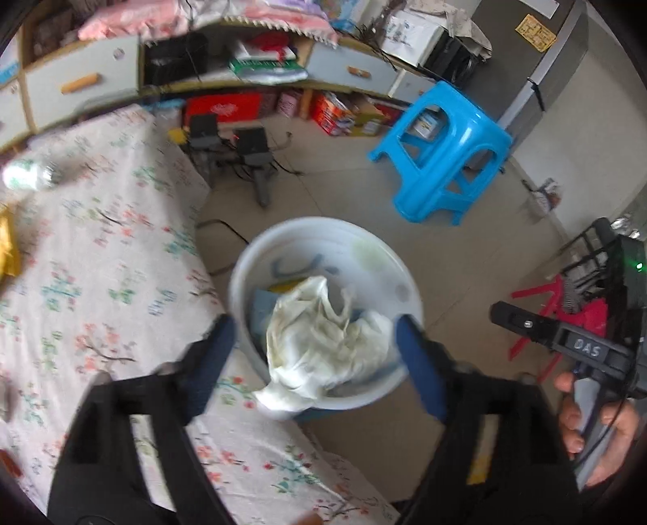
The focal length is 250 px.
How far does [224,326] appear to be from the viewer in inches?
3.70

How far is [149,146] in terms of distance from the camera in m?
0.228

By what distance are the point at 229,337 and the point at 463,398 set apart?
93mm

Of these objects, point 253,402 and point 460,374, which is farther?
point 253,402

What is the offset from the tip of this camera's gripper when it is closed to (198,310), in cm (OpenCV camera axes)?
(-8.4, 0.6, 3.4)

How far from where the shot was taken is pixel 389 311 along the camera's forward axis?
0.276 meters

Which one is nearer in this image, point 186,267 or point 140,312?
point 140,312

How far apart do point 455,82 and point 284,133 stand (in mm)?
1031

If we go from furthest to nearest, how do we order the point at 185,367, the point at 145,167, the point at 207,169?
the point at 207,169, the point at 145,167, the point at 185,367

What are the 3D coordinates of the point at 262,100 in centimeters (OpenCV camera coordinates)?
(-20.3, -60.1, 82.3)

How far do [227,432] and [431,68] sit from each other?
4.584 feet

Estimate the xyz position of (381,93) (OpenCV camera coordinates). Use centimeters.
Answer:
(31.4, -74.7, 95.1)

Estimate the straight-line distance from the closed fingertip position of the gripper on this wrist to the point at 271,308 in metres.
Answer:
0.139

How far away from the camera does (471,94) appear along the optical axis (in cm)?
105.5

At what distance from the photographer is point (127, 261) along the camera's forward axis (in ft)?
0.524

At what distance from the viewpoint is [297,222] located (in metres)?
0.250

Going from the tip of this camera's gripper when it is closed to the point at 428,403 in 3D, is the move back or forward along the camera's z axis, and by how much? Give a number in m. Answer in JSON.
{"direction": "back", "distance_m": 0.057}

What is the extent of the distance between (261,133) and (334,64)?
44.3cm

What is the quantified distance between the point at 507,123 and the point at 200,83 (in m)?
1.592

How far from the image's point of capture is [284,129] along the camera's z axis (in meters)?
0.889

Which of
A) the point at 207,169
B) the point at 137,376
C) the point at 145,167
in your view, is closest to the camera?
the point at 137,376

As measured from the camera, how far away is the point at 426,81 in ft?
3.085

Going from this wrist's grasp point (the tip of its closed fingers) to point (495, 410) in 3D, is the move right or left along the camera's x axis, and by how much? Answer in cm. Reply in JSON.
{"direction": "right", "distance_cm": 6.2}

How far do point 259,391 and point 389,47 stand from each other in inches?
54.39

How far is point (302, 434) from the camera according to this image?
0.479 feet

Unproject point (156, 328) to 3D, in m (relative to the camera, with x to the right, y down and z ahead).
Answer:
(-0.112, 0.052, 0.146)

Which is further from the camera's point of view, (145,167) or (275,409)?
(145,167)
